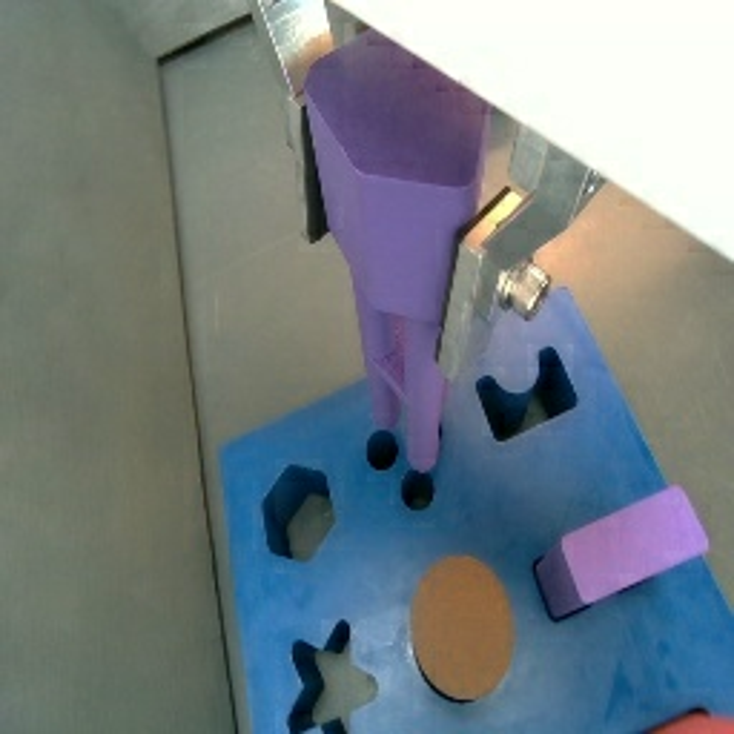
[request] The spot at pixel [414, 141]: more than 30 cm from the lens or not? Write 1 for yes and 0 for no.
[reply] 0
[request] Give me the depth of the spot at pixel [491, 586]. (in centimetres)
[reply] Its depth is about 18 cm.
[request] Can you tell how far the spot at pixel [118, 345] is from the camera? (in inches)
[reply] 13 in from the camera.
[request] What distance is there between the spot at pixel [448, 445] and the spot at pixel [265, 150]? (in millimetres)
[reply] About 299 mm, straight-line.
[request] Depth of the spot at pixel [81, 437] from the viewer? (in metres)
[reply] Close to 0.28 m.
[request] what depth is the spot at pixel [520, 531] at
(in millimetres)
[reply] About 233 mm from the camera.
